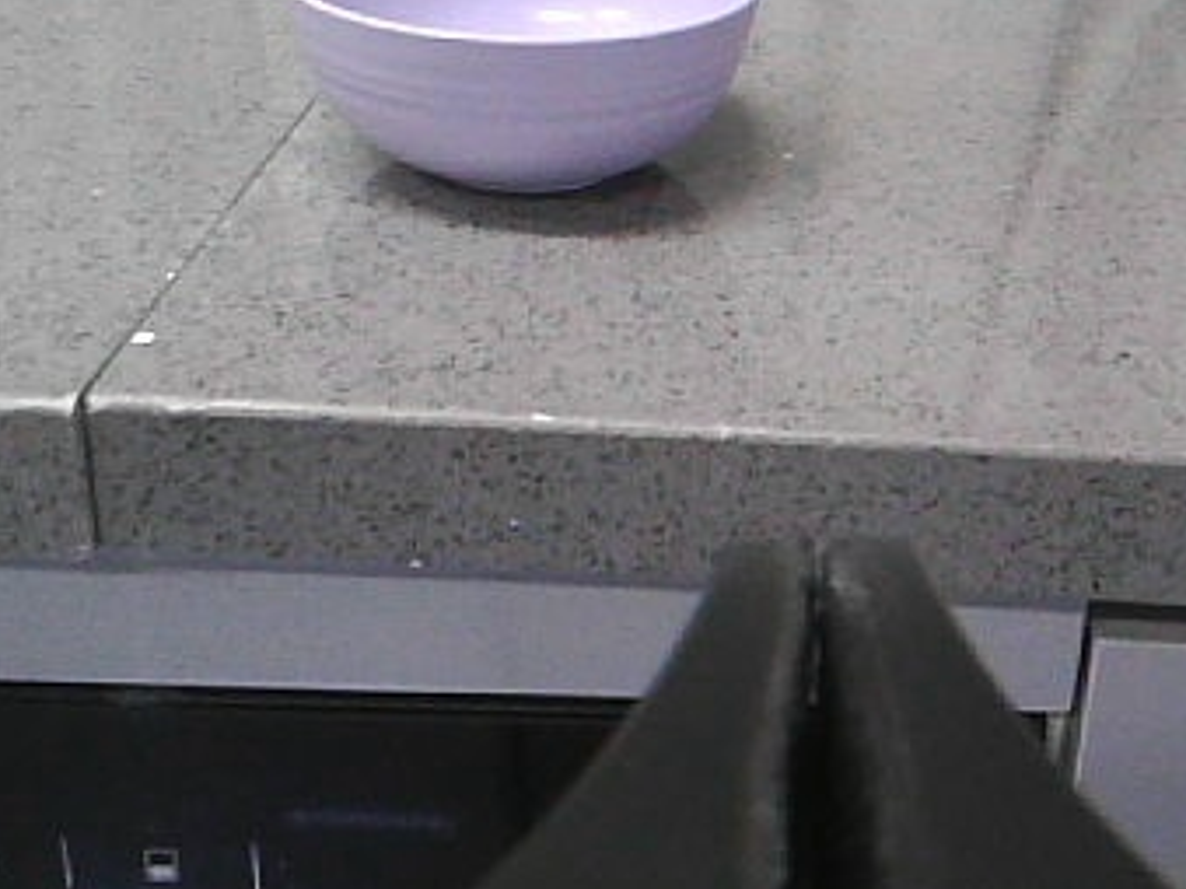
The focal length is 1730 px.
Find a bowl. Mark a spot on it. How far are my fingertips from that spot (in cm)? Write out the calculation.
Where the fingertips would meet: pixel (823, 670), depth ≈ 12.0 cm
Bowl: pixel (512, 47), depth ≈ 42.6 cm
Forward = object depth - fingertip depth = 42.6 - 12.0 = 30.6 cm
Right of the fingertips ≈ -7.6 cm
Down from the fingertips ≈ -7.7 cm
Distance = sqrt(forward^2 + right^2 + down^2) = sqrt(30.6^2 + (-7.6)^2 + (-7.7)^2) = 32.5 cm
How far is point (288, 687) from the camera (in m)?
0.420
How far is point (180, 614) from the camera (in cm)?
41.0
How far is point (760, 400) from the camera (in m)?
0.387
